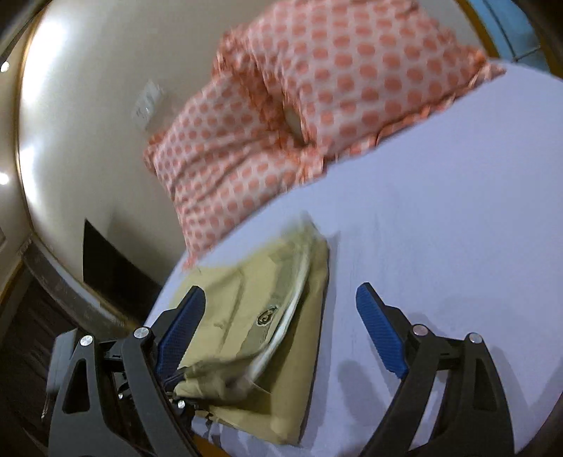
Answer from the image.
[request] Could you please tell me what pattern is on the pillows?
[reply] A lattice-like geometric print
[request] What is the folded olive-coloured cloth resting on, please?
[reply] It is resting on a bed covered with a pale sheet.
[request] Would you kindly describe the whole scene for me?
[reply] The photo shows a bed with a pale bluish sheet and red-and-white patterned pillows against a light wall. A folded olive-green cloth lies near the edge of the bed, and the dark fingers of a gripper reach in from the bottom of the view.
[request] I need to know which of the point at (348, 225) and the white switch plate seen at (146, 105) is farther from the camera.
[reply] The white switch plate seen at (146, 105)
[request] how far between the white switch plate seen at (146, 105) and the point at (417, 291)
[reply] About 811 millimeters
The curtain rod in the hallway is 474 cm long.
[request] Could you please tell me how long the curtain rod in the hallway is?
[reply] The curtain rod in the hallway is 474 cm long.
